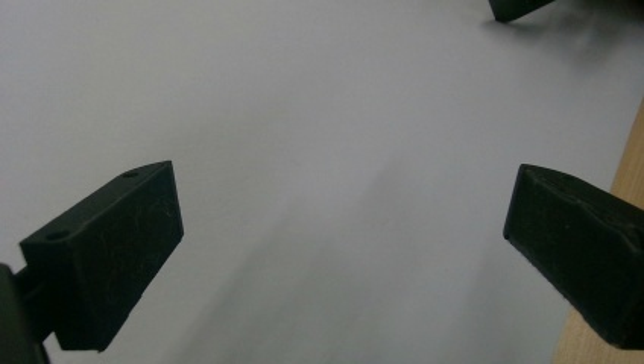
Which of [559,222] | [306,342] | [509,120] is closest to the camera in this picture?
[559,222]

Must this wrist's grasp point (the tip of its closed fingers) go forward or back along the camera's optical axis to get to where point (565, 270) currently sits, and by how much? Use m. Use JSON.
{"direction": "back", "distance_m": 0.040}

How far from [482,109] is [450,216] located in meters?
0.07

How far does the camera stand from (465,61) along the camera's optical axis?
0.21 m

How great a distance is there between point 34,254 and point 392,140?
0.15 m

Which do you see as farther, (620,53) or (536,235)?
(620,53)

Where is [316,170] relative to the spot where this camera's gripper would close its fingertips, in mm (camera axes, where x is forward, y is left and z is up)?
(53, 13, 8)

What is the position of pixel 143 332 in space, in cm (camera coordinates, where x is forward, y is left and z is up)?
(12.6, 6.9, -5.8)

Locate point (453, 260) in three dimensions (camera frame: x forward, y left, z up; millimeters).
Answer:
(147, -59, -35)

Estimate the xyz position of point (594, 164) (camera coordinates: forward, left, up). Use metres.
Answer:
(0.179, -0.149, 0.010)

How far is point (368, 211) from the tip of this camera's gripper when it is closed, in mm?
48

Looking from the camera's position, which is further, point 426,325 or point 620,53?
point 620,53

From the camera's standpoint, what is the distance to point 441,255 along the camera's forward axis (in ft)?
0.49

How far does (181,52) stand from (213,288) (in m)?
0.14

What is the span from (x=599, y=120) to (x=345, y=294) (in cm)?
18.5

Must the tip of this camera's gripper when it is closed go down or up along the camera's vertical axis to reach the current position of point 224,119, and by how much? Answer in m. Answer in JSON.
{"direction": "up", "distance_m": 0.036}

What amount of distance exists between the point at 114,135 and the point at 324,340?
0.467ft

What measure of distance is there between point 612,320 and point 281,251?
0.362 ft

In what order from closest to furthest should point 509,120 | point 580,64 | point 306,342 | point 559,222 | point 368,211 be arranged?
1. point 559,222
2. point 306,342
3. point 368,211
4. point 509,120
5. point 580,64

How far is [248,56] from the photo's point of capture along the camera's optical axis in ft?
0.66

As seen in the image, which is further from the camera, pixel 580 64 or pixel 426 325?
pixel 580 64

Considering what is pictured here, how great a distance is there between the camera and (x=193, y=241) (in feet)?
0.47

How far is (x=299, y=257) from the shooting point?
0.14 m

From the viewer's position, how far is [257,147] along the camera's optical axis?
0.17m

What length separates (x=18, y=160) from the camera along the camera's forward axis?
0.16m

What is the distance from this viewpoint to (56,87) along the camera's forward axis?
0.18 metres

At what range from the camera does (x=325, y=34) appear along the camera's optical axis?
0.21m
